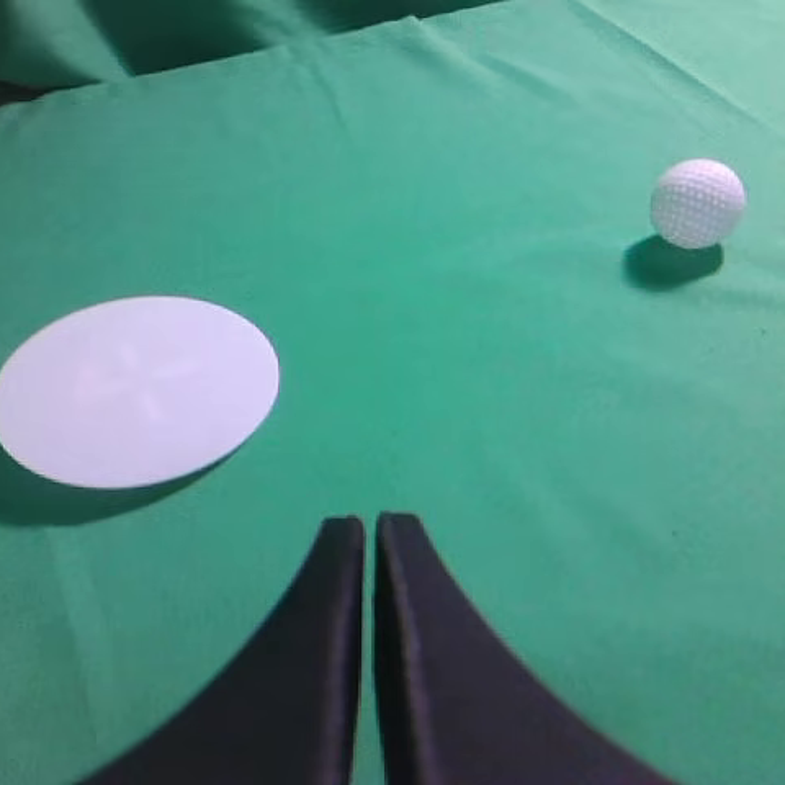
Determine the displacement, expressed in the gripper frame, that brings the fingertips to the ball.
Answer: right: 146mm; up: 14mm; forward: 261mm
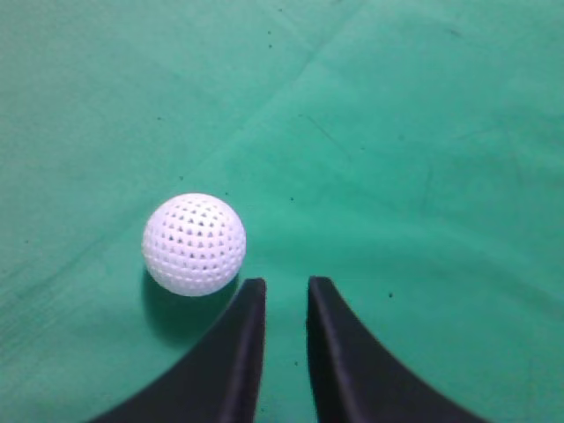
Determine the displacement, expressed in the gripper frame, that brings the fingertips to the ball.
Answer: left: 33mm; up: 4mm; forward: 38mm
